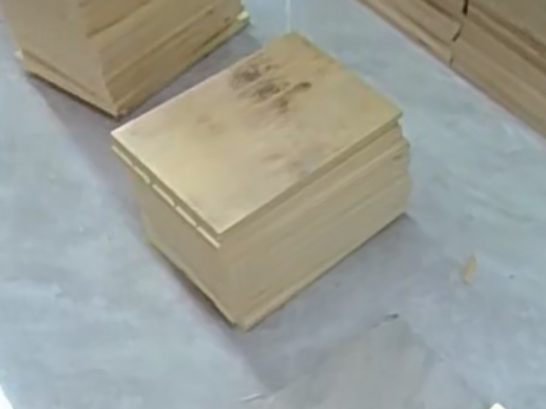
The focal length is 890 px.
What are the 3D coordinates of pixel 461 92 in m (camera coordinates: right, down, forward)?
(0.114, -0.067, 0.531)

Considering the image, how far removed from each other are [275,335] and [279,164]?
0.081m

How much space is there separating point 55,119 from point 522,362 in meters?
0.278

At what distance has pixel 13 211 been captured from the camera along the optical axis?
1.485 feet

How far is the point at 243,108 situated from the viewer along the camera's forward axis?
1.331ft

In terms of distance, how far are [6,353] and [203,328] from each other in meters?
0.086

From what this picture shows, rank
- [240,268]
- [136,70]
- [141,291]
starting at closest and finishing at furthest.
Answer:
[240,268]
[141,291]
[136,70]

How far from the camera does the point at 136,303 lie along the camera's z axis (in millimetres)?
421

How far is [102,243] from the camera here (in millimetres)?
444

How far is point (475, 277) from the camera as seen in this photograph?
430mm

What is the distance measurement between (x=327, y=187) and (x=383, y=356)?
0.080m

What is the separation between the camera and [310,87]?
0.414m

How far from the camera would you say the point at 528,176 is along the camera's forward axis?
476mm

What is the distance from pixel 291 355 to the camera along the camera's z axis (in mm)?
402

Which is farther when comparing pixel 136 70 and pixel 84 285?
pixel 136 70

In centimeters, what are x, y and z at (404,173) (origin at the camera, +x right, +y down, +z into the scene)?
(6.3, -1.5, 42.6)

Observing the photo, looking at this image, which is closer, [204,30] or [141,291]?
[141,291]

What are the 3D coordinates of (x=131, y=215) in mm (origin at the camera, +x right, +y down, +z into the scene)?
(-70, 6, 452)

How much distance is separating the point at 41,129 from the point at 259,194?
17.1cm

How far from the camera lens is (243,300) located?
0.399 m

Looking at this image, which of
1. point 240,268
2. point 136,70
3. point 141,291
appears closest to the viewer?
point 240,268

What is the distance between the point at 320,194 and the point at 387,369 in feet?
0.271

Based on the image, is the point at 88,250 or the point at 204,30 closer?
the point at 88,250
